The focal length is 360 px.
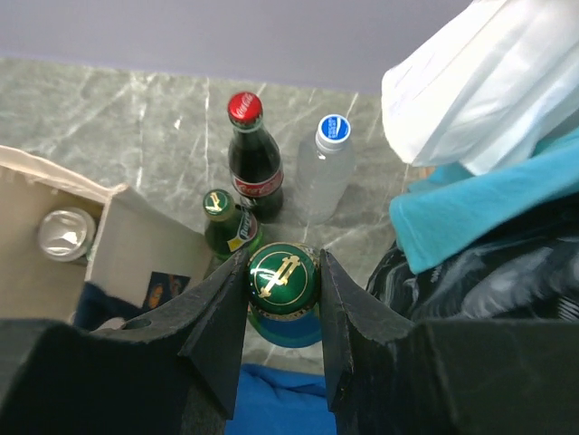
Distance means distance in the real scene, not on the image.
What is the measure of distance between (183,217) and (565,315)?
1.475 feet

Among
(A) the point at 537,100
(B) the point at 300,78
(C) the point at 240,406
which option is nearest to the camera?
(A) the point at 537,100

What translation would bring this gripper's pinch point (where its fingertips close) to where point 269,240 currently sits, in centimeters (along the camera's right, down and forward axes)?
(-3.3, 1.7, 35.1)

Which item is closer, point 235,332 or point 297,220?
point 235,332

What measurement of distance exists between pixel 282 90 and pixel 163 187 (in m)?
0.241

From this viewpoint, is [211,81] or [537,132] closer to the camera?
[537,132]

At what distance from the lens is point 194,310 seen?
8.5 cm

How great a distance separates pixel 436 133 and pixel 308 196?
0.224 metres

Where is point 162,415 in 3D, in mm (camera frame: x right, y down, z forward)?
(-24, 36, 64)

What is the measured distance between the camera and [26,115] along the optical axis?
0.543m

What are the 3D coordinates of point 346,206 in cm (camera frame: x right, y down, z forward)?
(7.2, -1.4, 51.9)

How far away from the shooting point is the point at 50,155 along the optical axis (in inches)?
20.70

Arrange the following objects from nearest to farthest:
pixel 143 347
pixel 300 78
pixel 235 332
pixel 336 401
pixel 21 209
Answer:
pixel 143 347 → pixel 336 401 → pixel 235 332 → pixel 21 209 → pixel 300 78

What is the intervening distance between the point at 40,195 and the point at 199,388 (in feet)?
1.153

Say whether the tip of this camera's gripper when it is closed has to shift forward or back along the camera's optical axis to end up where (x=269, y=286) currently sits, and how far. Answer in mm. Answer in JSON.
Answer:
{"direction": "back", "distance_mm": 28}

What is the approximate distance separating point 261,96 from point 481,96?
0.435 metres

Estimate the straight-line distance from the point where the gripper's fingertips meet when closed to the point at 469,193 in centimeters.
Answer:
13.4

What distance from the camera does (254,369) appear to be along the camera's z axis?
1.371 ft

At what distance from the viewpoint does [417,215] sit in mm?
271

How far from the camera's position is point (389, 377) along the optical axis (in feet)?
0.157

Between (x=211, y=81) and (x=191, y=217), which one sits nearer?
(x=191, y=217)

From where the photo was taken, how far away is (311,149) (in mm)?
351

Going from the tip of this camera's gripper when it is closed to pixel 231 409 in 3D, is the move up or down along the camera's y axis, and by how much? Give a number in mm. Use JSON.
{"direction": "down", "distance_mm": 42}

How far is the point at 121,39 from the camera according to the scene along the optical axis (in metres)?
0.523

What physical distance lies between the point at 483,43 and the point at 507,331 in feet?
0.600

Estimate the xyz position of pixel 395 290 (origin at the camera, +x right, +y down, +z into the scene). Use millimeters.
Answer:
(89, 67, 319)

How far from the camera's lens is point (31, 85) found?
0.558 metres
